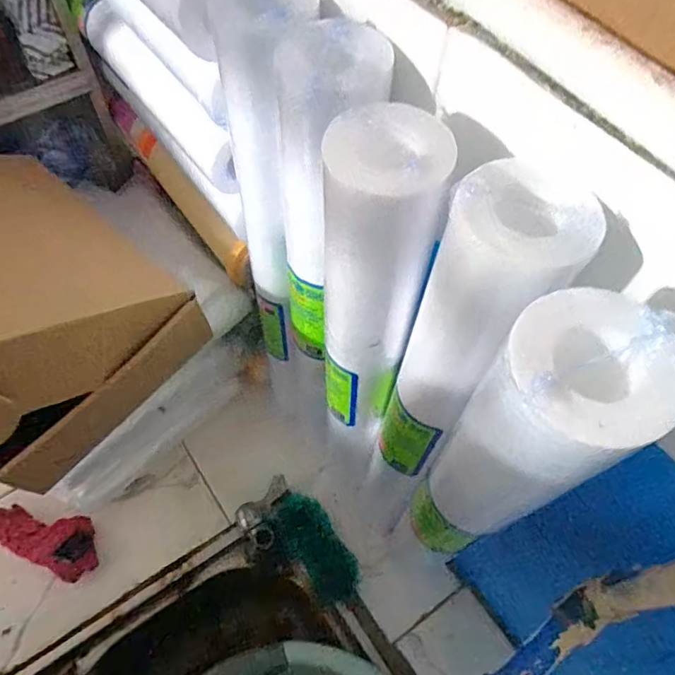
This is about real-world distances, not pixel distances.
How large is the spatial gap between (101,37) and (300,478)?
1.726 feet

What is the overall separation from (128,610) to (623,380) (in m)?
0.60

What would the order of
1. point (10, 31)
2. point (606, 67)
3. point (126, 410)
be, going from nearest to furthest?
point (606, 67), point (126, 410), point (10, 31)

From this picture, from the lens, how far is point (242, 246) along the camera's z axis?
50.3cm

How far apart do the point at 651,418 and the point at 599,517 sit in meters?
0.44

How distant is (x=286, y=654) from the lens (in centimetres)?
57.1

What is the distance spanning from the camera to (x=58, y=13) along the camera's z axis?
0.53 metres

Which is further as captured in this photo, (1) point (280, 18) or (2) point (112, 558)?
(2) point (112, 558)

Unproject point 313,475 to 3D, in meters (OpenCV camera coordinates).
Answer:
(-0.031, 0.174, 0.672)

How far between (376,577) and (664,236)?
1.699ft

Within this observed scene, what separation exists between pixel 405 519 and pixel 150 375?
1.142 feet

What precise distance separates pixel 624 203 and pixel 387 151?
0.332 ft

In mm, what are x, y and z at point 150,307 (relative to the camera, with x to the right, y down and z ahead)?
(-153, -24, 434)

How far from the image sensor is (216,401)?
699mm

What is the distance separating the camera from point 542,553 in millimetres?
575

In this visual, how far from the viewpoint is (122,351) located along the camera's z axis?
425 mm

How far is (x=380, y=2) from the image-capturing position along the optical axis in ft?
1.05

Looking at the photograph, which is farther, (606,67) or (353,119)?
(353,119)

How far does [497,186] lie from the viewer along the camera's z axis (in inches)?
8.83

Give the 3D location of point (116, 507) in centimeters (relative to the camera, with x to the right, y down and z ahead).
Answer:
(-27.3, 21.0, 65.7)

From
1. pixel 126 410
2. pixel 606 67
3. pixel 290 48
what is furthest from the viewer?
pixel 126 410

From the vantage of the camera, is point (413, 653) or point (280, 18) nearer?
point (280, 18)

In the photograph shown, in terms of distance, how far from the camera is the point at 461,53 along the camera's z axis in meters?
0.25
